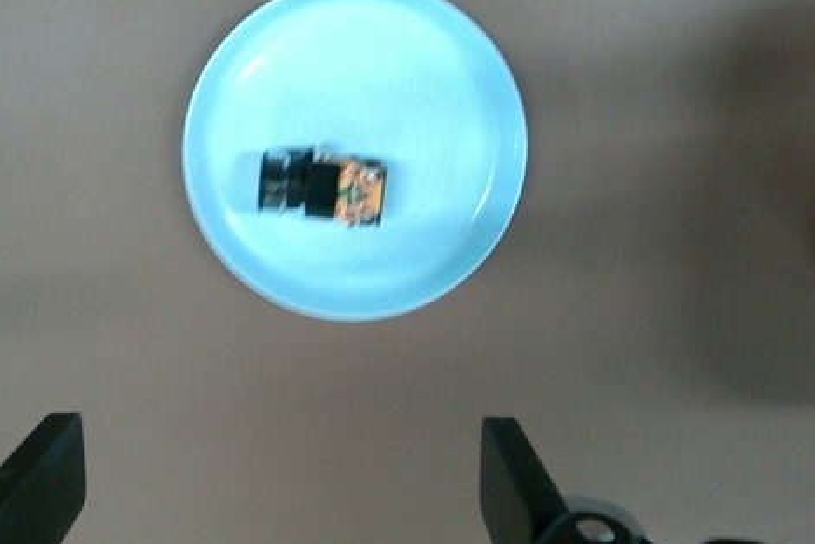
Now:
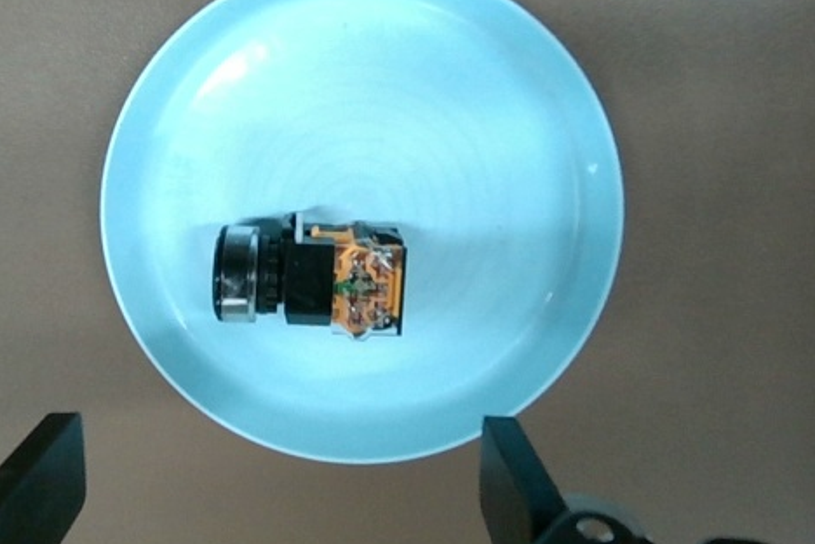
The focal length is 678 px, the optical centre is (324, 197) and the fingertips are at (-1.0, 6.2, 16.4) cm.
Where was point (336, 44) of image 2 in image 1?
[348, 34]
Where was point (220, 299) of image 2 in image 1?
[263, 196]
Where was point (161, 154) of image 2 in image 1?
[225, 101]
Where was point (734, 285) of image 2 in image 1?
[599, 210]
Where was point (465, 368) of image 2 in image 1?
[420, 257]
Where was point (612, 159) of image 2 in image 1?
[520, 120]
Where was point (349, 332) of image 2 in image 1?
[345, 223]
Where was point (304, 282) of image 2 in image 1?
[318, 188]
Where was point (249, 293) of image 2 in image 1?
[283, 193]
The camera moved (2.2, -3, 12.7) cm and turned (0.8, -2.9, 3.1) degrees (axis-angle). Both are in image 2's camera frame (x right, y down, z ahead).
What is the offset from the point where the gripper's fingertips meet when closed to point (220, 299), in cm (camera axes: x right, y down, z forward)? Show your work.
Same point in image 1: (263, 196)
Lens distortion: small
With the camera's turn undone = (263, 196) rotated by (-0.8, 2.9, -3.1) degrees = (298, 208)
Parallax in y = 208 - 299 = -91 px
Pixels from centre = 208 - 197 = 11 px
Depth = (focal length * move down - pixels from centre * move ahead) / parallax = (678 * (-3) - 11 * 12.7) / (-91) = (-2034 - 139.7) / (-91) = -2173.7 / (-91) = 23.9 cm
Right of the camera = (x - centre x) * depth / focal length = (220 - 324) * 23.9 / 678 = -3.7 cm
Down from the camera = (y - centre y) * depth / focal length = (299 - 197) * 23.9 / 678 = 3.6 cm
Offset = (right, down, depth) - fingertips = (-3.7, 3.6, 23.9) - (-1.0, 6.2, 16.4) = (-2.7, -2.6, 7.5) cm
Would closing now pinch that exact spot? no
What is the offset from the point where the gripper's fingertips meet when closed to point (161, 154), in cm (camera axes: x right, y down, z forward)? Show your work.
Same point in image 1: (225, 101)
Lens distortion: small
With the camera's turn undone = (225, 101) rotated by (-0.8, 2.9, -3.1) degrees = (255, 116)
Parallax in x = 255 - 161 = 94 px
Pixels from centre = 255 - 324 = -69 px
Depth = (focal length * move right - pixels from centre * move ahead) / parallax = (678 * 2.2 - (-69) * 12.7) / 94 = (1491.6 - (-876.3)) / 94 = 2367.9 / 94 = 25.2 cm
Right of the camera = (x - centre x) * depth / focal length = (161 - 324) * 25.2 / 678 = -6.1 cm
Down from the camera = (y - centre y) * depth / focal length = (154 - 197) * 25.2 / 678 = -1.6 cm
Offset = (right, down, depth) - fingertips = (-6.1, -1.6, 25.2) - (-1.0, 6.2, 16.4) = (-5.1, -7.8, 8.8) cm
Would closing now pinch that exact spot? no
